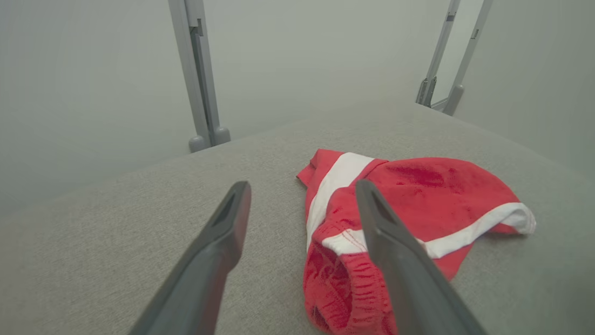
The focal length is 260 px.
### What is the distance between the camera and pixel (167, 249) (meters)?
Around 0.255 m.

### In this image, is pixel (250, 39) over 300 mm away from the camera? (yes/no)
Yes.

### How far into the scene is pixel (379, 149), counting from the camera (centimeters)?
Around 41.4 cm.

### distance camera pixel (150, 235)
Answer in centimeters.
Around 27.0 cm.

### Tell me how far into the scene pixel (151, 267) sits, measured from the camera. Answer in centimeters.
Around 24.0 cm.

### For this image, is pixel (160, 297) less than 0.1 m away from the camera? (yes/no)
Yes.

